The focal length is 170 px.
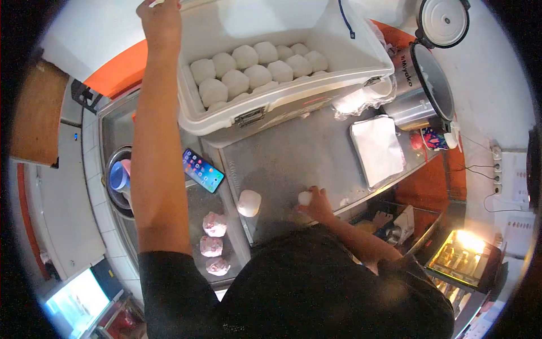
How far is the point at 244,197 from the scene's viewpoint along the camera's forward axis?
1.758 ft

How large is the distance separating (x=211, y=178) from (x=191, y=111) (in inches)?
13.47

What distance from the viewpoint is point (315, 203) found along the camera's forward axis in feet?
1.847

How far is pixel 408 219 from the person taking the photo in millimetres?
1024

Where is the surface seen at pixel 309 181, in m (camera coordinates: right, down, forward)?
(0.125, 0.044, 0.620)

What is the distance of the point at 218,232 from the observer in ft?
1.709

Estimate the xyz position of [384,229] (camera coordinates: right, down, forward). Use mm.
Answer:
(832, 457, 1077)

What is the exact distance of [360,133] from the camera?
2.108ft

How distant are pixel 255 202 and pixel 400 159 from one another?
0.698m

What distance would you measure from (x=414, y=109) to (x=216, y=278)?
1154 mm

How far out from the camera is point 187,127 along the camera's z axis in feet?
0.694

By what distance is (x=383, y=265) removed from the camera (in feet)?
1.032

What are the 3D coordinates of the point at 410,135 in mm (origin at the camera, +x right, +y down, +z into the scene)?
(774, -198, 754)

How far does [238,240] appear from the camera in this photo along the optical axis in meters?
0.574

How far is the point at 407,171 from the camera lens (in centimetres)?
72.6
